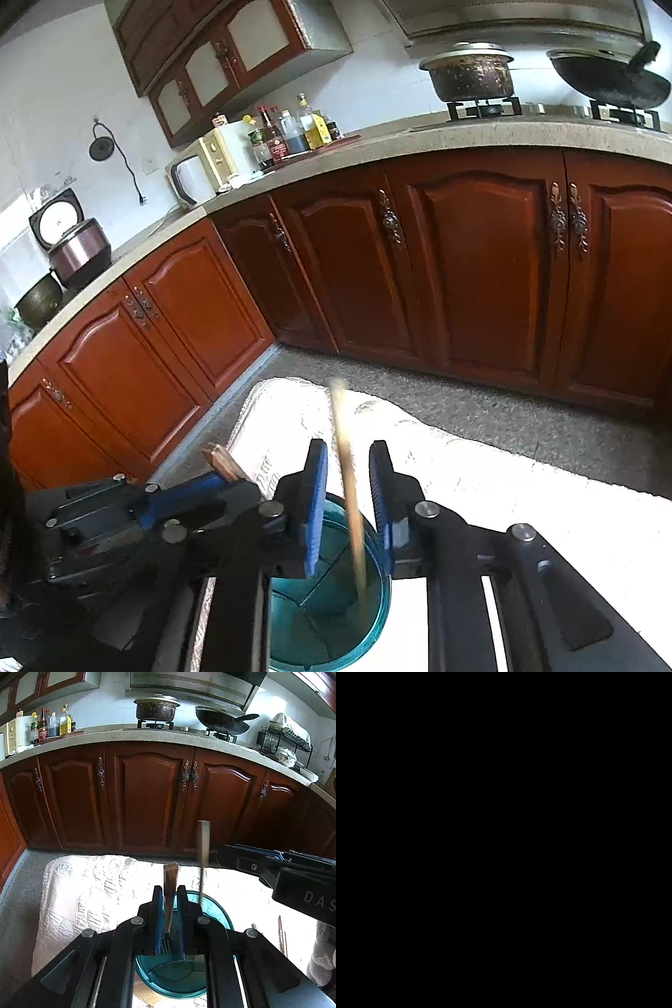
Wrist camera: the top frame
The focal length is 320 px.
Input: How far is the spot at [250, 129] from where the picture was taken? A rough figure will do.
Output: 1.08 m
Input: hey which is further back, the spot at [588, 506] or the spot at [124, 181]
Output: The spot at [124, 181]
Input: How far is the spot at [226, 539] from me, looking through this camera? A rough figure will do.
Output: 0.07 m
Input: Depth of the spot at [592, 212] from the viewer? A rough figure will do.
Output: 0.42 m
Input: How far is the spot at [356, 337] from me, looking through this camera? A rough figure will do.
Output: 1.13 m
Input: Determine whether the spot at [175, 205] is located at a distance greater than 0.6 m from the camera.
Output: Yes
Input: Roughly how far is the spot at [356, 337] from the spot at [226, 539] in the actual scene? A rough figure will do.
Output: 1.07 m
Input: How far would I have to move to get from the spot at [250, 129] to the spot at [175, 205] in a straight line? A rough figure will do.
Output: 0.67 m
